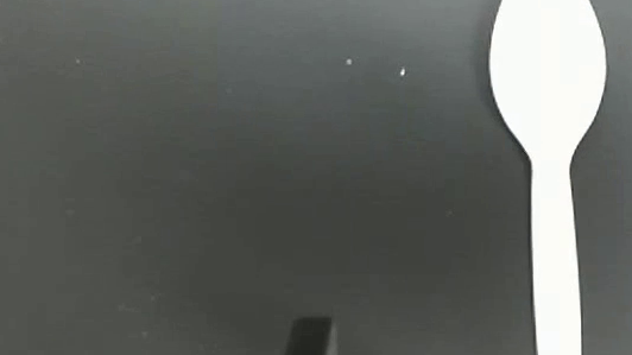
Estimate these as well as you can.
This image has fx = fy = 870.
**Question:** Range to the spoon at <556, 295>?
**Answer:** About 255 mm

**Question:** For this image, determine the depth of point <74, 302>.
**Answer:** About 273 mm

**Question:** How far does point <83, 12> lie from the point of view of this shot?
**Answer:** About 256 mm

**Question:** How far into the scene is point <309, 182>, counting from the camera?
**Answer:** About 257 mm

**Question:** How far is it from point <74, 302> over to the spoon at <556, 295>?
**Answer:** About 146 mm

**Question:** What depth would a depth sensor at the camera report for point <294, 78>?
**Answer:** About 252 mm

